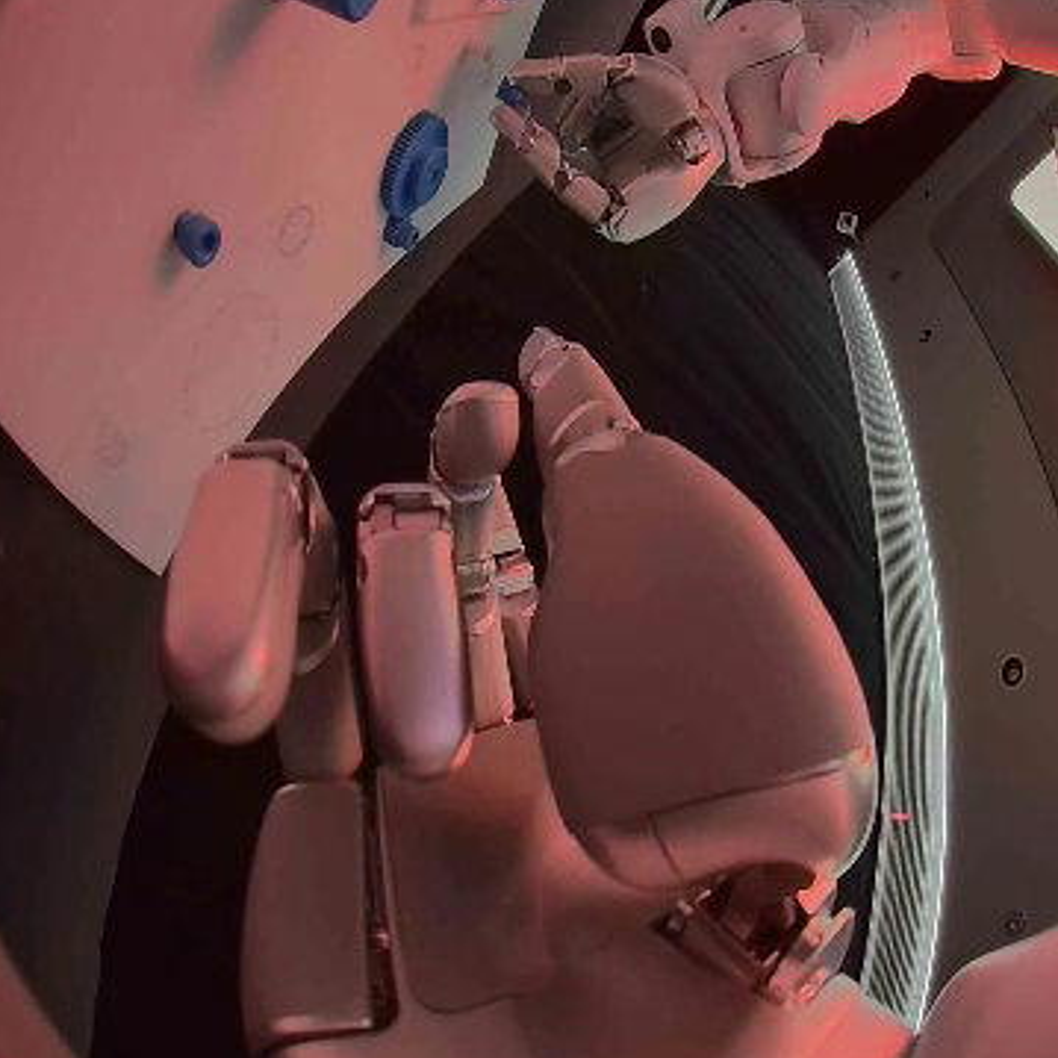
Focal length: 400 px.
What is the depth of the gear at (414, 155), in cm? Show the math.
Actual size ≈ 5.4 cm
Opposite edges: (414, 116), (414, 213)
Size in pixels = 213 - 116 = 97 px
Distance = focal length × actual size / size in pixels = 400 × 5.4 / 97 = 22.3 cm
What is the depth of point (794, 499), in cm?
129.3
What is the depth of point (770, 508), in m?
1.19
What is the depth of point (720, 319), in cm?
138.4
